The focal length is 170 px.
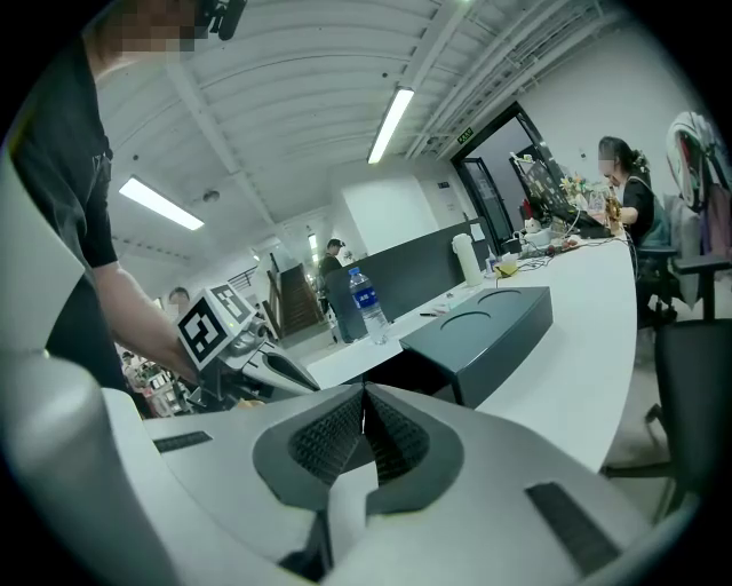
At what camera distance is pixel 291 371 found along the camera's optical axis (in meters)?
0.221

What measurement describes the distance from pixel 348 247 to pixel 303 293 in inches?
53.36

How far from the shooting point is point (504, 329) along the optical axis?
187mm

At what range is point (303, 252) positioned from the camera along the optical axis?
348.4cm

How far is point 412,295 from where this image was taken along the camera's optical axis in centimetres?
61.8

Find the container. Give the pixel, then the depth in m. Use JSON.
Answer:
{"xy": [485, 326], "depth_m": 0.215}

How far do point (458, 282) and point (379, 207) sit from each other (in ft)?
7.419

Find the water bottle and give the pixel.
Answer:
[363, 302]

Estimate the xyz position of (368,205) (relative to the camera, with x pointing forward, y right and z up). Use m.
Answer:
(2.468, 0.029, 1.387)

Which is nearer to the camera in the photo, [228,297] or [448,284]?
[228,297]

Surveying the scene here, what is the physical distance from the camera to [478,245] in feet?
2.260

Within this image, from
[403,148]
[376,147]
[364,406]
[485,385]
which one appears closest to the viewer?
[364,406]

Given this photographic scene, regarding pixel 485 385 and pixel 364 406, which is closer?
pixel 364 406

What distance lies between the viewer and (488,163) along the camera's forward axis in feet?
8.328

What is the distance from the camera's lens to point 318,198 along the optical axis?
3080 mm

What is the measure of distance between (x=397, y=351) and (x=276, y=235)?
145.81 inches

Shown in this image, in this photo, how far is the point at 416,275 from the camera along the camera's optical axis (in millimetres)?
619

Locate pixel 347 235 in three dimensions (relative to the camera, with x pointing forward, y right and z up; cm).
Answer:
(295.8, -35.1, 107.9)

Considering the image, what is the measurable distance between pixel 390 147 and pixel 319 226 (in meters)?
2.081
